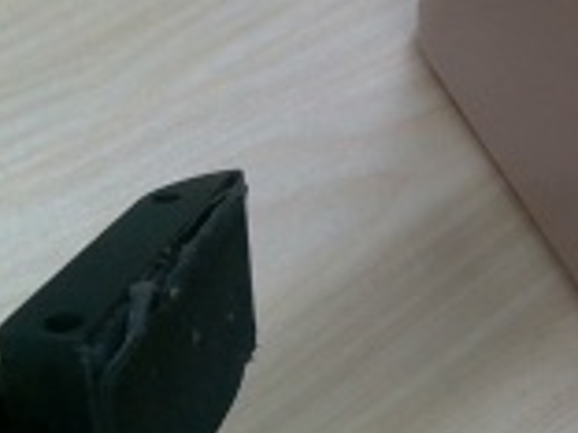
Q: What is the Euclidean distance between the surface at (283, 375) and the surface at (498, 179)? Roughly is fine. Don't use digits.
A: Eight centimetres
Q: Camera distance of the surface at (283, 375)? Roughly is fine. Don't use digits.
A: Twenty-one centimetres
Q: Find the distance between the surface at (531, 427) and the surface at (279, 316). Roughly is fine. Don't use digits.
A: Seven centimetres
Q: Quick one: depth of the surface at (498, 179)? Roughly is fine. Don't use digits.
A: Twenty-two centimetres
Q: For this image, determine the depth of the surface at (531, 427). Roughly is fine. Don't use digits.
A: Twenty centimetres
